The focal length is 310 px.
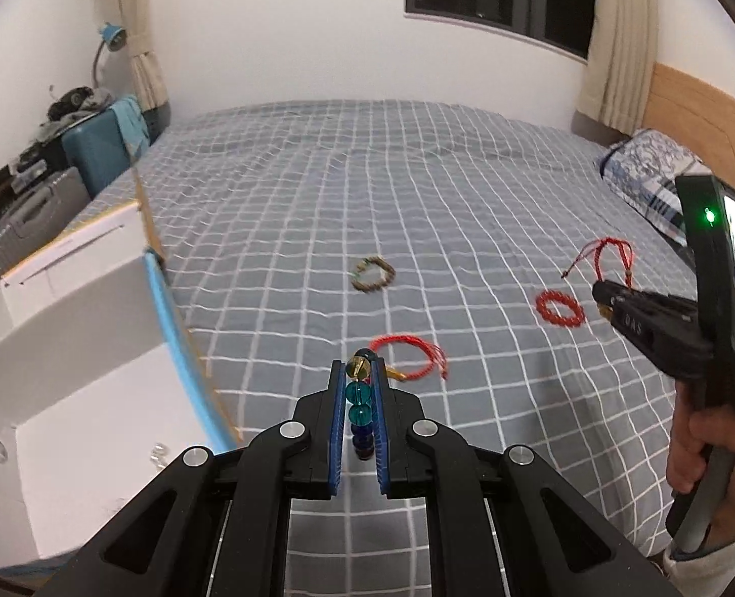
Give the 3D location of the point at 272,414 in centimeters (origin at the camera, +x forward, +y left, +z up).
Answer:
(26.8, 8.8, -10.9)

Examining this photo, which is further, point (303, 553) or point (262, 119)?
point (262, 119)

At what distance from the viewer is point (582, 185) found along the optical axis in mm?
763

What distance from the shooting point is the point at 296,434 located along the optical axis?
72 mm

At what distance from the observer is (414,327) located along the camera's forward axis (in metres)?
0.35

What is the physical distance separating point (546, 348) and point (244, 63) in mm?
1278

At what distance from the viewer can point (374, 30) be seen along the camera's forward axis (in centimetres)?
80.7

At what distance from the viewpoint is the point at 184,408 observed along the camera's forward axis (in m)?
0.26

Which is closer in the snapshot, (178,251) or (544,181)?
(178,251)

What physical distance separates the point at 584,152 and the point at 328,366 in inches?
47.58

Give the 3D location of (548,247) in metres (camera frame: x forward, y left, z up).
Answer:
(0.495, -0.330, 0.092)

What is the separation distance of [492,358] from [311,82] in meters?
1.12

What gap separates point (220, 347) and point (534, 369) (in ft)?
1.17

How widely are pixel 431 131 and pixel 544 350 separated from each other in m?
0.79

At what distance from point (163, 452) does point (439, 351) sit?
30.2cm

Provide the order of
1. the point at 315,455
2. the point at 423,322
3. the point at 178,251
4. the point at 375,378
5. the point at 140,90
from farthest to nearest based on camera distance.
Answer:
the point at 140,90 > the point at 178,251 > the point at 423,322 > the point at 375,378 > the point at 315,455

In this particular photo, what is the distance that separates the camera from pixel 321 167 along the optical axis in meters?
0.70

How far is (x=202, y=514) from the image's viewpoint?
47mm

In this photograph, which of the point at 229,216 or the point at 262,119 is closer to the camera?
the point at 229,216

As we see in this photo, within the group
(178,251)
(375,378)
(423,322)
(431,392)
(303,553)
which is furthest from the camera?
(178,251)

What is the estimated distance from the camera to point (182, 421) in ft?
0.82

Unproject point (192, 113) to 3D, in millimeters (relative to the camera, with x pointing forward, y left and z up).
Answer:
(972, 715, 770)

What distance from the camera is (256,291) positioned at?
1.239ft
